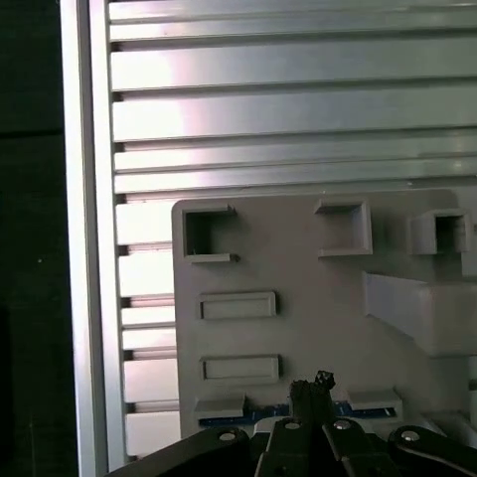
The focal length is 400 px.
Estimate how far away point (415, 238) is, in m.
0.286
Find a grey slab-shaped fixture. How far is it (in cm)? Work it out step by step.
Pixel: (446, 317)
Edges: (423, 351), (430, 283)
Size in the image = sqrt((430 - 423)^2 + (351 - 283)^2) = 68 px
Actual size ≈ 2.8 cm
Distance = focal length * actual size / size in the image = 400 * 2.8 / 68 = 16.5 cm
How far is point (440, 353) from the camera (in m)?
0.157
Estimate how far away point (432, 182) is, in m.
0.307
